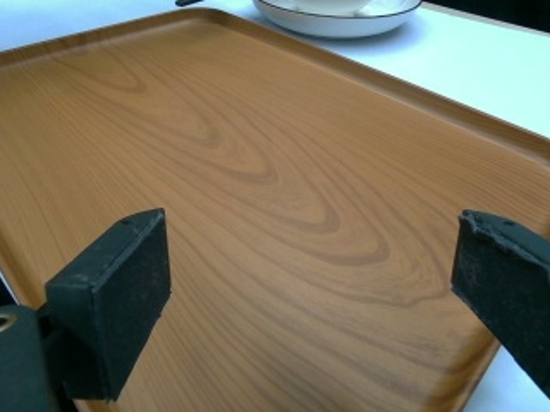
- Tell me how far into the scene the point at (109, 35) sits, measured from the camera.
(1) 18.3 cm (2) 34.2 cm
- 2
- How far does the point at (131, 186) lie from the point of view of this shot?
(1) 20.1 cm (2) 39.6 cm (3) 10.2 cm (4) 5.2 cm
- 1
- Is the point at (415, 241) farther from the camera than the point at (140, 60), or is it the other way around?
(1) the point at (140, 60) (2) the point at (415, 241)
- 1
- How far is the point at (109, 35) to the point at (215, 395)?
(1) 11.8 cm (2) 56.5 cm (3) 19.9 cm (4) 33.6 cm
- 4
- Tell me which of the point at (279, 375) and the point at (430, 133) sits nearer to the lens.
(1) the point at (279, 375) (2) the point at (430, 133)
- 1
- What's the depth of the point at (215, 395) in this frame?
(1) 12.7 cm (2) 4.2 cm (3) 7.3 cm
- 1
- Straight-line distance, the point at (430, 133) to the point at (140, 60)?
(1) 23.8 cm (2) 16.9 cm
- 1
